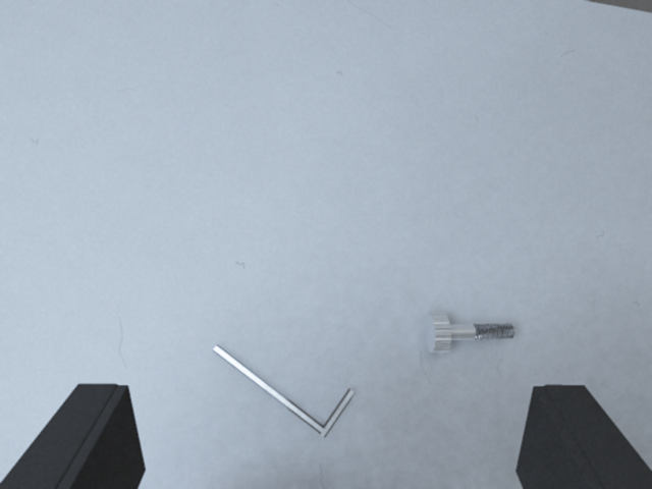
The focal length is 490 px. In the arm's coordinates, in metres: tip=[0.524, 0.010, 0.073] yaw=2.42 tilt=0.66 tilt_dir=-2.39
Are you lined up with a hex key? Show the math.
Hex key: pixel (284, 399)
Spot straight below the gripper: (307, 393)
Gap right in the picture ≈ -0.011 m
Gap up in the picture ≈ -0.003 m
Picture right, in the arm's axes = (cos(yaw), sin(yaw)) = (cos(2.42), sin(2.42)) = (-0.751, 0.661)
Picture up, in the arm's axes = (-sin(yaw), cos(yaw)) = (-0.661, -0.751)
Move = gap right * picture right + gap up * picture up = -0.011 * (-0.751, 0.661) + (-0.003) * (-0.661, -0.751) = (0.010, -0.005) m
New position = tip + move = (0.524, 0.010) + (0.010, -0.005) = (0.534, 0.005) m
Length of the move = sqrt(0.010^2 + (-0.005)^2) = 0.011 m
Lined up (within 0.02 m)? 0.011 < 0.02, so yes
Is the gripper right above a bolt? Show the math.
Bolt: pixel (445, 332)
Spot straight below the gripper: (307, 393)
Gap right in the picture ≈ 0.064 m
Gap up in the picture ≈ 0.028 m
Picture right, in the arm's axes = (cos(yaw), sin(yaw)) = (cos(2.42), sin(2.42)) = (-0.751, 0.661)
Picture up, in the arm's axes = (-sin(yaw), cos(yaw)) = (-0.661, -0.751)
Move = gap right * picture right + gap up * picture up = 0.064 * (-0.751, 0.661) + 0.028 * (-0.661, -0.751) = (-0.067, 0.021) m
New position = tip + move = (0.524, 0.010) + (-0.067, 0.021) = (0.457, 0.031) m
Length of the move = sqrt((-0.067)^2 + 0.021^2) = 0.070 m
Lined up (within 0.02 m)? 0.070 >= 0.02, so no
